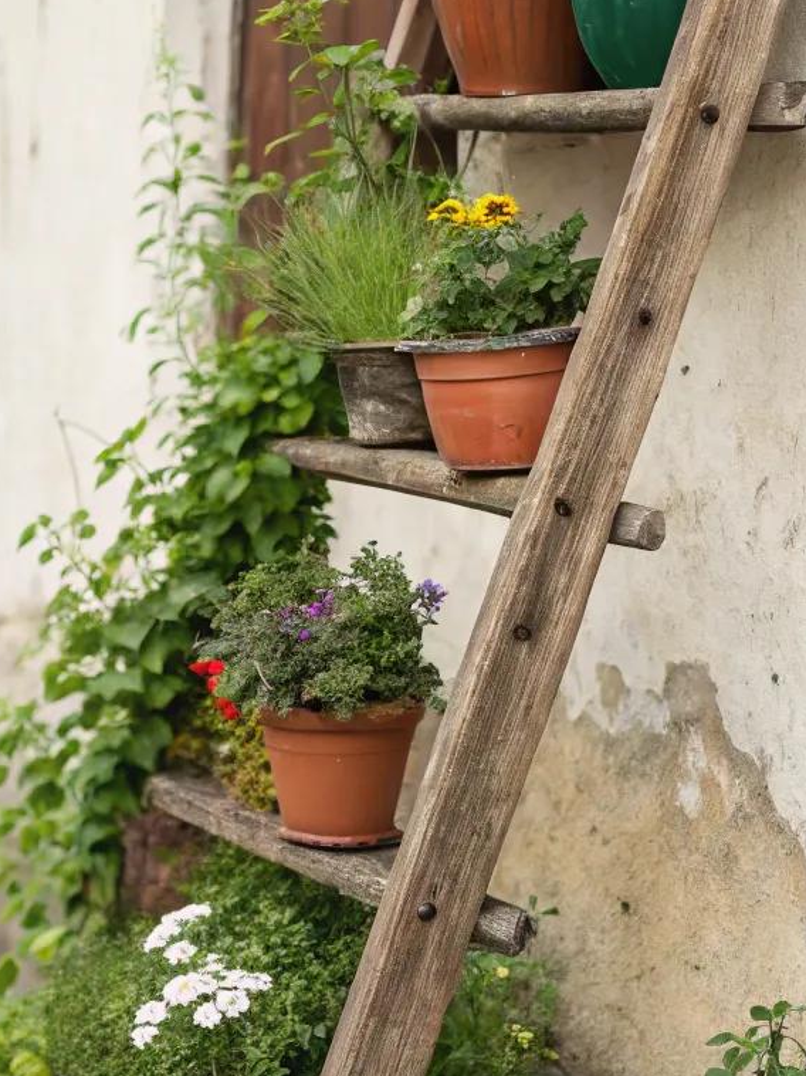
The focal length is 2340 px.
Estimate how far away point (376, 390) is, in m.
2.943
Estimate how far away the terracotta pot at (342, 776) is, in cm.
291.6
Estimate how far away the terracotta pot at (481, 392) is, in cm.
270.9
